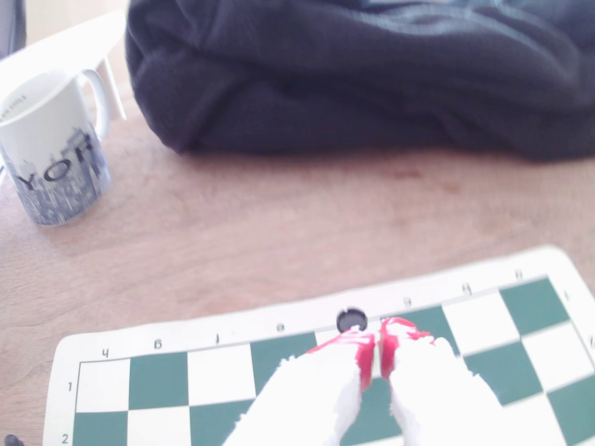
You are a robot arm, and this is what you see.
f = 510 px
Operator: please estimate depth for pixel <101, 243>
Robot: 0.363 meters.
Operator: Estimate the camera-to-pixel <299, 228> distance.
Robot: 0.349 meters.
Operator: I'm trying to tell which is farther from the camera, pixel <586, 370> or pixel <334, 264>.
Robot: Pixel <334, 264>.
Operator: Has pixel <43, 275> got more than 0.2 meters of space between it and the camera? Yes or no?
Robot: Yes.
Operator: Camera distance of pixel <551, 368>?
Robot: 0.241 meters.
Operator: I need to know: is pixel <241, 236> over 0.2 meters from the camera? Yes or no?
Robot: Yes.
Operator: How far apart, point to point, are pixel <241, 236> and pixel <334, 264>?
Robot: 0.070 meters.
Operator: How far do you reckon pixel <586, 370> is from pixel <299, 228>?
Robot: 0.211 meters.
